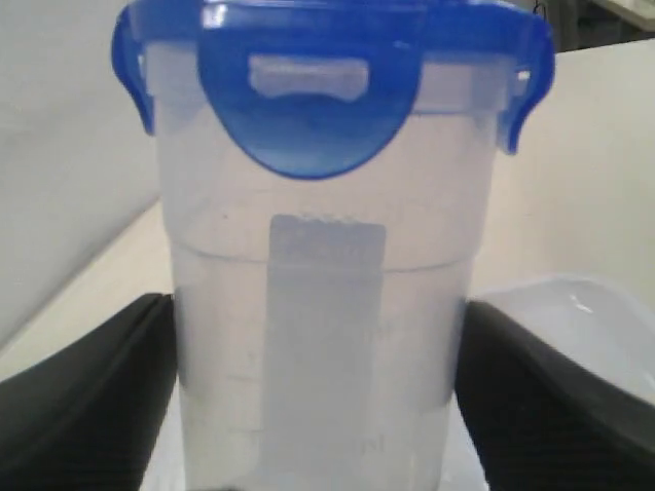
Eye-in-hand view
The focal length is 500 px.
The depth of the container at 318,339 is 9 centimetres.
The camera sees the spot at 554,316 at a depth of 27 centimetres.
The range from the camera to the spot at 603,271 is 30 centimetres.
